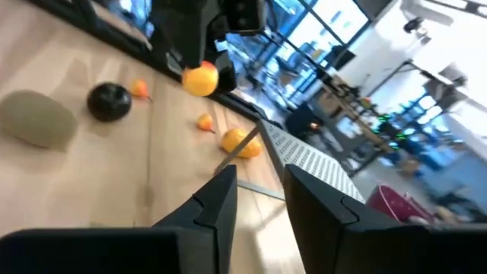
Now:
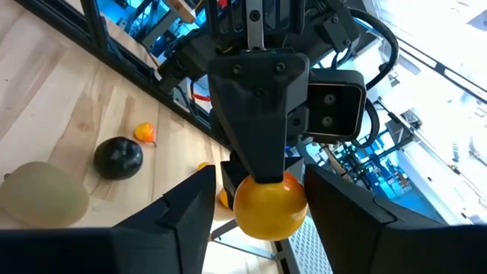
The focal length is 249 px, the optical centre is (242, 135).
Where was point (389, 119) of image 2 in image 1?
[425, 79]
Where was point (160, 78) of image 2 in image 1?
[151, 48]
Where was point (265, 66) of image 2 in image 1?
moved
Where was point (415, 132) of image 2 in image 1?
[458, 88]
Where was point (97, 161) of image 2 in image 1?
[90, 106]
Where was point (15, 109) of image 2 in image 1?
[12, 65]
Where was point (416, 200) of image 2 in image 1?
[475, 164]
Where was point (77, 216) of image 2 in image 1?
[66, 135]
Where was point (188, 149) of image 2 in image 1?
[187, 106]
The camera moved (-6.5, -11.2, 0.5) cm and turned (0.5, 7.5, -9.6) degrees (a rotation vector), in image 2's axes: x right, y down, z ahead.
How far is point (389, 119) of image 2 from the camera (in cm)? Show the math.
In image 1: (425, 79)
Lens distortion: small
With the camera's turn undone = (425, 79) rotated by (-0.5, -7.5, 9.6) degrees = (385, 112)
Disparity in y = 112 − 119 = -7 px, too small to triangulate
Depth by eye ≈ 425.3 cm
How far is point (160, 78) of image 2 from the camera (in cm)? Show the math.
In image 1: (151, 48)
Lens distortion: small
With the camera's turn undone = (151, 48) rotated by (-0.5, -7.5, 9.6) degrees = (129, 28)
Disparity in y = 28 − 78 = -50 px
Pixels from centre = 28 − 135 = -107 px
Depth = (focal length × move down − pixels from centre × move ahead) ÷ disparity = (249 × (-11.2) − (-107) × 0.5) ÷ (-50) = (-2788.8 − (-53.5)) ÷ (-50) = -2735.3 ÷ (-50) = 54.7 cm
